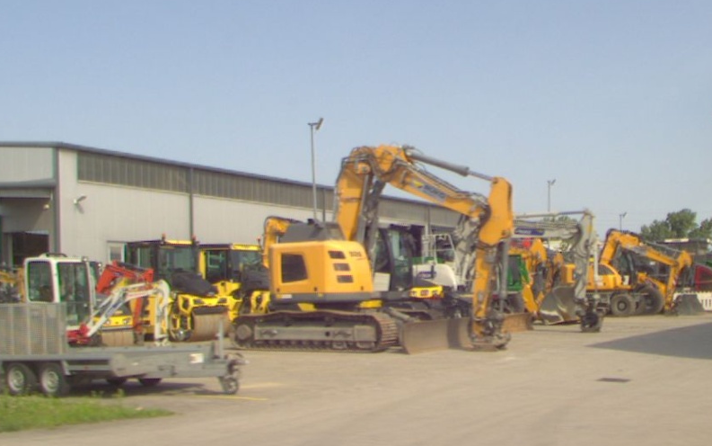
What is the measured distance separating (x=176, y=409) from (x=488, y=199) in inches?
424

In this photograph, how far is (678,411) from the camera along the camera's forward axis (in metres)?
10.2

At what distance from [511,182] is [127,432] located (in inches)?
492

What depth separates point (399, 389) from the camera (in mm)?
12726

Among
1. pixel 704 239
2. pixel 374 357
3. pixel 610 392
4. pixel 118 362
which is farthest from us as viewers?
pixel 704 239

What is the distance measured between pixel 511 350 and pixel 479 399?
856cm

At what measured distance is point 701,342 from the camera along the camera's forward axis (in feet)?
70.8

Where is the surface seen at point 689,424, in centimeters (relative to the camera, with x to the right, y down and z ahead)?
(356, 205, 909)

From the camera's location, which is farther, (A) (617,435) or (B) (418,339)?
(B) (418,339)

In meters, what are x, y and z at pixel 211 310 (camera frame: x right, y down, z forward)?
(-4.32, 2.56, 26.70)

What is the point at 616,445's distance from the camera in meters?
8.01

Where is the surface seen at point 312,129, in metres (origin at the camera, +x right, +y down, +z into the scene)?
(-1.74, -3.66, 36.84)

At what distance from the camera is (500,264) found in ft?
64.9

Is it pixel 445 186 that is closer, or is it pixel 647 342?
pixel 445 186

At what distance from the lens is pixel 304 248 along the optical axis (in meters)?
21.1

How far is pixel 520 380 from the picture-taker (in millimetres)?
14061

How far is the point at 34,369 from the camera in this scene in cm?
1280

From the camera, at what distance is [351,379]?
14.1 meters

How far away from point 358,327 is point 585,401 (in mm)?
9314

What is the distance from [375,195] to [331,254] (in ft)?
6.21

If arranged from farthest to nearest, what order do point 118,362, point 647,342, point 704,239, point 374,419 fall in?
point 704,239
point 647,342
point 118,362
point 374,419

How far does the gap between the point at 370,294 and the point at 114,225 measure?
2589cm

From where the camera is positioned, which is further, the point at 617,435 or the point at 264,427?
the point at 264,427
